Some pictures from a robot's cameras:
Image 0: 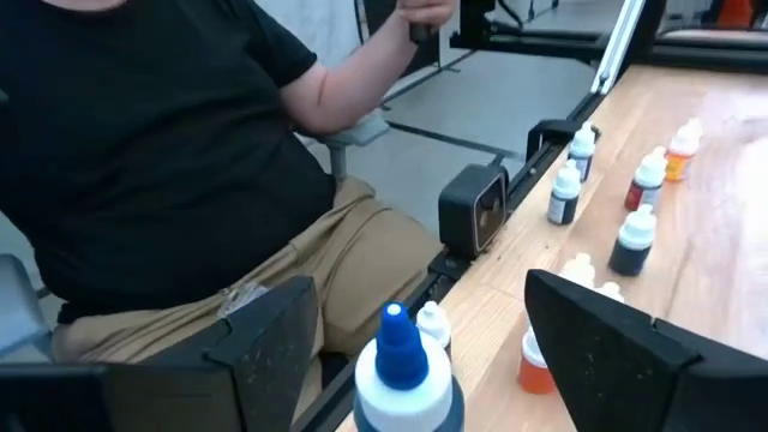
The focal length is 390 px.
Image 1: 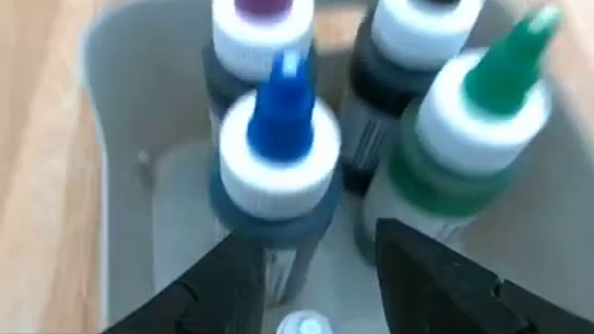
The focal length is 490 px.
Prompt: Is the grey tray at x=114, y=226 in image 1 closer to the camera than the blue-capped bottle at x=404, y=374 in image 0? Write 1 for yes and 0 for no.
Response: 0

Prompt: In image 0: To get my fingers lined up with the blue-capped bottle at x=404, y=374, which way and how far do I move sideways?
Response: 0.2 inches to the left

